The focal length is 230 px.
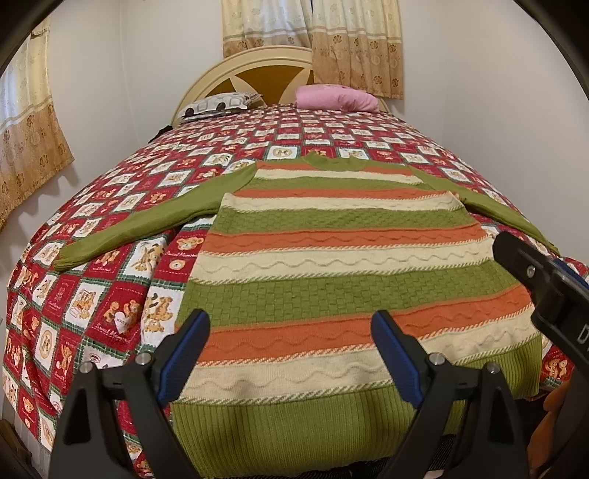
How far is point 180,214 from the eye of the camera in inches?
12.14

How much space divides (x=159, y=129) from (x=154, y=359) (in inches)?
86.74

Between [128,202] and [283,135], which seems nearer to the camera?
[128,202]

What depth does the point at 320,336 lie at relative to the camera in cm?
16.1

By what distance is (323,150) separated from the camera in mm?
496

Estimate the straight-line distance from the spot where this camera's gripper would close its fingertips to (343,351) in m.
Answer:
0.06

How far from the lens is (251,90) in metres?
1.39

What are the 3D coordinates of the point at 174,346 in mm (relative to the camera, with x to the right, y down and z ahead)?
(-45, 38, 76)

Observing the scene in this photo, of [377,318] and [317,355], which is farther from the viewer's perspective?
[317,355]

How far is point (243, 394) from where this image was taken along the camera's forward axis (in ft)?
0.43

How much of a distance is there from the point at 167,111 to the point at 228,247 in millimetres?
1990

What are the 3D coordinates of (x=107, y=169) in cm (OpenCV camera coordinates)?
(-149.7, -68.0, 132.9)

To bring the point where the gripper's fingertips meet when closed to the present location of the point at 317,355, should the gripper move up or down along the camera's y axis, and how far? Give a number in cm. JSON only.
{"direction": "down", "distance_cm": 4.1}

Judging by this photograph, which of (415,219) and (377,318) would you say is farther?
(415,219)

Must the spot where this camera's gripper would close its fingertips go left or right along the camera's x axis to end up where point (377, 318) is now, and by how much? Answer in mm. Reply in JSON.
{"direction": "right", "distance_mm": 44}

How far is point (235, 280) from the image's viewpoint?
0.21 meters

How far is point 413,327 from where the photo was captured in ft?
0.52

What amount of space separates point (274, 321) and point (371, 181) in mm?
298

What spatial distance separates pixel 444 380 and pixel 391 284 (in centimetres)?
14.7

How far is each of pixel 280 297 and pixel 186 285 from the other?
3.70 inches

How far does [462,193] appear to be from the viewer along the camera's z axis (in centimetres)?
32.0

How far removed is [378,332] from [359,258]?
129mm

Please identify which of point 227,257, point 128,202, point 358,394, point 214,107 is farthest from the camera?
point 214,107

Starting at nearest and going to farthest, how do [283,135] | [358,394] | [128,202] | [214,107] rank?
[358,394], [128,202], [283,135], [214,107]

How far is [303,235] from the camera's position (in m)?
0.25

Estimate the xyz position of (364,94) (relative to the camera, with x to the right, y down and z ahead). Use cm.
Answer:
(42.6, -87.5, 97.9)

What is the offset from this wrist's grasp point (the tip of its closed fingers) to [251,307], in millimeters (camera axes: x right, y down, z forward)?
(-30, 12, 52)
